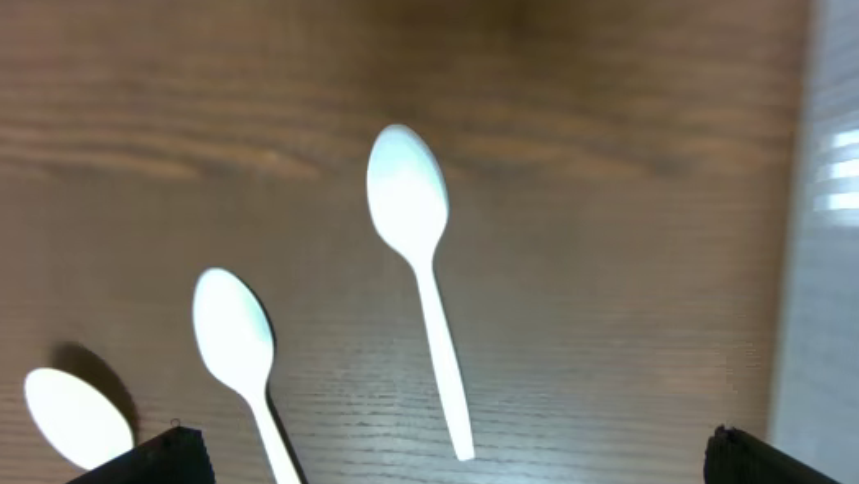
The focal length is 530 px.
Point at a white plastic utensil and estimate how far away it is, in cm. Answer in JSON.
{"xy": [404, 176], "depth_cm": 26.0}
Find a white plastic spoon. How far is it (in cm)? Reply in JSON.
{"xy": [82, 425], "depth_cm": 26.6}
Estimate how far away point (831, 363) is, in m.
0.26
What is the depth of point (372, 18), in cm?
25.7
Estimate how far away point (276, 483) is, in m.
0.28
